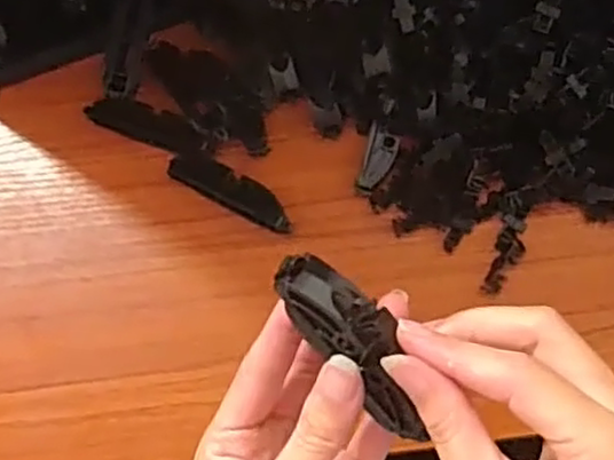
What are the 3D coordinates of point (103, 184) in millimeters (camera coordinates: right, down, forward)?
(-118, -29, 494)

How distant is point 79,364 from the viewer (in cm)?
45.9

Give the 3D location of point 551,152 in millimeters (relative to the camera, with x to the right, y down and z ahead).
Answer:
(136, -43, 410)

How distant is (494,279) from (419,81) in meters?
0.12

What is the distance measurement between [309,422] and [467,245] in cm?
19.7

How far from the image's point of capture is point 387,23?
1.460ft

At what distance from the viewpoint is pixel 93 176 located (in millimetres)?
496

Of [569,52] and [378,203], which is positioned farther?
[378,203]

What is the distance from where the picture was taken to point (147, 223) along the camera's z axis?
483 mm

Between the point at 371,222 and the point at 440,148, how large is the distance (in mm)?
59

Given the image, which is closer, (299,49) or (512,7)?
(512,7)

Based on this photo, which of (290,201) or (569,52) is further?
(290,201)

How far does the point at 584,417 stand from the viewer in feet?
0.72

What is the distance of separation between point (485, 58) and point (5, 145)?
0.980ft

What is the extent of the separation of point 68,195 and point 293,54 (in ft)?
0.52

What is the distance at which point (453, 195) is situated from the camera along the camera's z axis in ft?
1.43

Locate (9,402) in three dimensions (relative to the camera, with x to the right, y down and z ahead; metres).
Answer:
(-0.153, 0.090, 0.458)

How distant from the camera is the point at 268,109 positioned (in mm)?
472

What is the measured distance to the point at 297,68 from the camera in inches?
18.37

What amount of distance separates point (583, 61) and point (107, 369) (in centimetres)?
30.9

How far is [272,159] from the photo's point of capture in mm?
469
